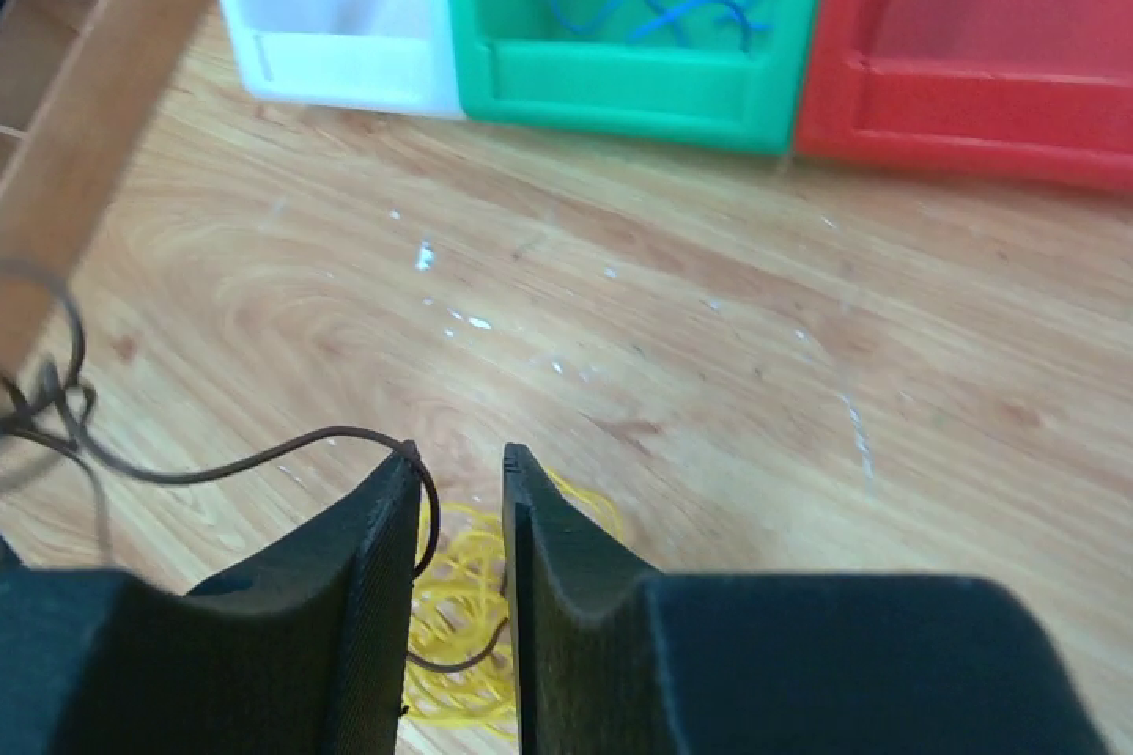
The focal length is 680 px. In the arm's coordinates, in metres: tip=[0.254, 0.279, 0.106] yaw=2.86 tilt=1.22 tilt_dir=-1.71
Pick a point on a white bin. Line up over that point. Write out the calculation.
White bin: pixel (342, 54)
Going straight down, the gripper lands at: (577, 513)
Gap right in the image ~ -0.080 m
Gap up in the image ~ 0.185 m
Image right, in the arm's axes = (cos(yaw), sin(yaw)) = (cos(2.86), sin(2.86)) = (-0.961, 0.278)
Image up, in the arm's axes = (-sin(yaw), cos(yaw)) = (-0.278, -0.961)
Move = gap right * image right + gap up * image up = -0.080 * (-0.961, 0.278) + 0.185 * (-0.278, -0.961) = (0.025, -0.200) m
Goal = tip + move = (0.254, 0.279) + (0.025, -0.200) = (0.279, 0.079) m
Distance to move = sqrt(0.025**2 + (-0.200)**2) = 0.202 m
Lined up before moving (within 0.02 m)? 0.202 >= 0.02, so no
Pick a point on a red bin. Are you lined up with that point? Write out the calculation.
Red bin: pixel (995, 87)
Going straight down, the gripper lands at: (577, 513)
Gap right in the image ~ 0.130 m
Gap up in the image ~ 0.098 m
Image right, in the arm's axes = (cos(yaw), sin(yaw)) = (cos(2.86), sin(2.86)) = (-0.961, 0.278)
Image up, in the arm's axes = (-sin(yaw), cos(yaw)) = (-0.278, -0.961)
Move = gap right * image right + gap up * image up = 0.130 * (-0.961, 0.278) + 0.098 * (-0.278, -0.961) = (-0.152, -0.058) m
Goal = tip + move = (0.254, 0.279) + (-0.152, -0.058) = (0.102, 0.221) m
Distance to move = sqrt((-0.152)**2 + (-0.058)**2) = 0.163 m
Lined up (within 0.02 m)? 0.163 >= 0.02, so no
